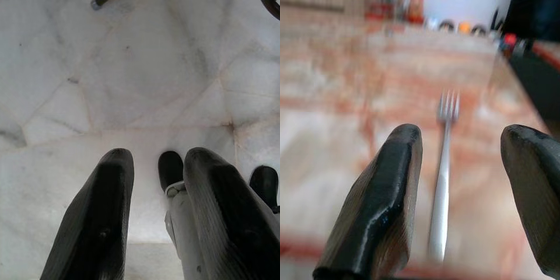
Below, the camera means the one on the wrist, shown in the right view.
Input: How far away does the point at (313, 58) sit from the point where this was shot?
Output: 373 mm
Input: How far back is the point at (328, 123) relative to the point at (441, 247), as seen by the camera?
Output: 86 mm
Input: how much behind the fork seen at (442, 169) is the point at (332, 135)
Output: 26 mm
Input: Calculate the distance from the fork seen at (442, 169) to the point at (441, 247).
Output: 57 mm
Input: please estimate depth for the point at (450, 233)
Output: 124 mm
Input: Looking at this photo, is the point at (535, 136) or the point at (294, 227) farther from where the picture was taken?
Output: the point at (294, 227)
